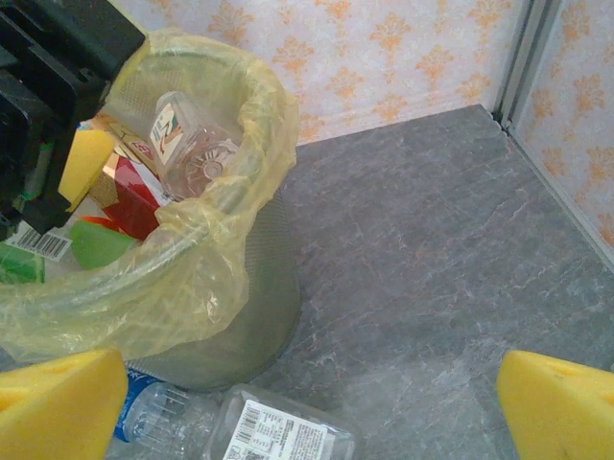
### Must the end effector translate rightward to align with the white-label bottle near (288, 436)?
No.

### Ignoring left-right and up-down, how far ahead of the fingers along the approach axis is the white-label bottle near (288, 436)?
Around 15.5 cm.

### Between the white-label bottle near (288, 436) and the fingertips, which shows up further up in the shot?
The fingertips.

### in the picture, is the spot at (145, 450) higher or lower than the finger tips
Lower.

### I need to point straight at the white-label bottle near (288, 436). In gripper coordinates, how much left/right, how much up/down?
2.1 cm to the left, 25.1 cm down.

